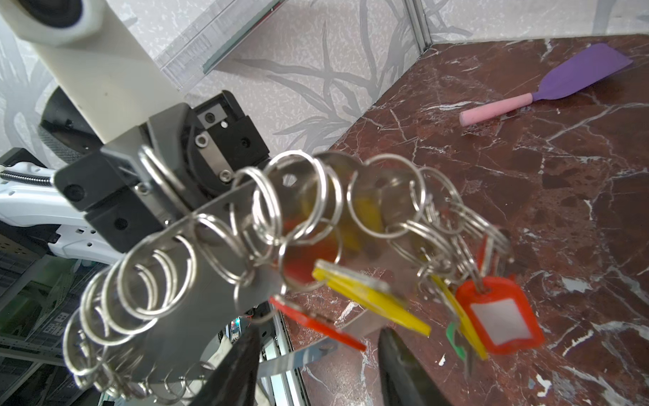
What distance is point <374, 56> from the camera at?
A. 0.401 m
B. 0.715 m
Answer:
B
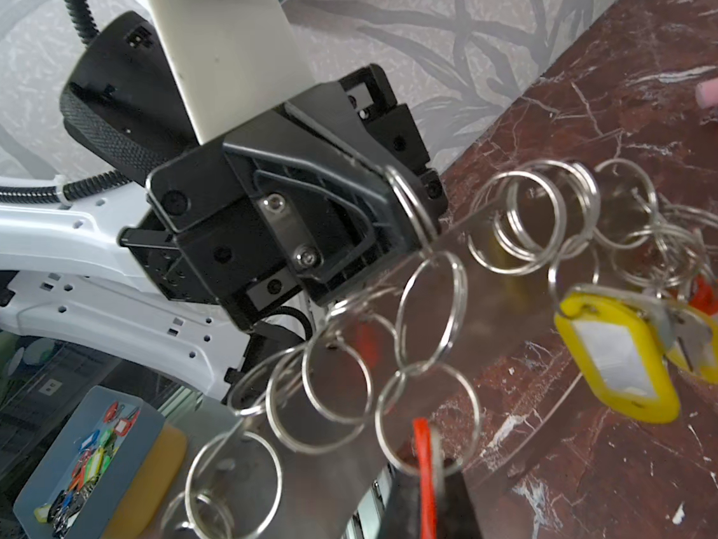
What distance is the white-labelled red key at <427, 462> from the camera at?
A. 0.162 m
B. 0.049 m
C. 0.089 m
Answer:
C
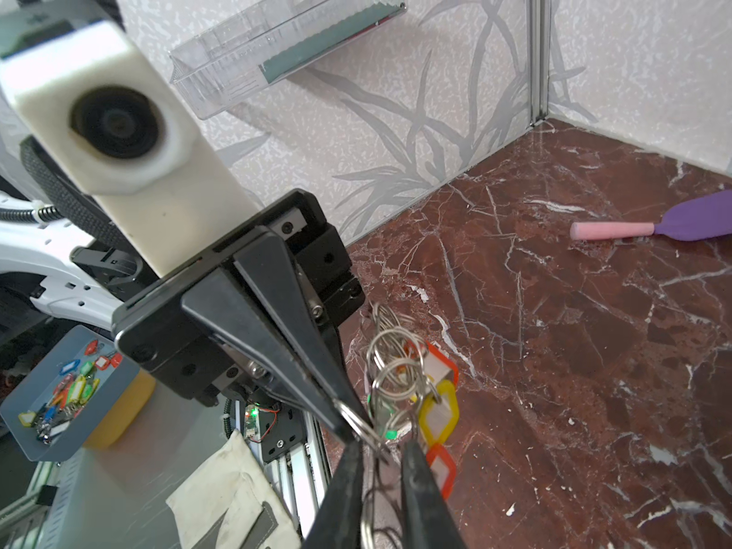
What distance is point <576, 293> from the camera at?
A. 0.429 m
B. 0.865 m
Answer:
A
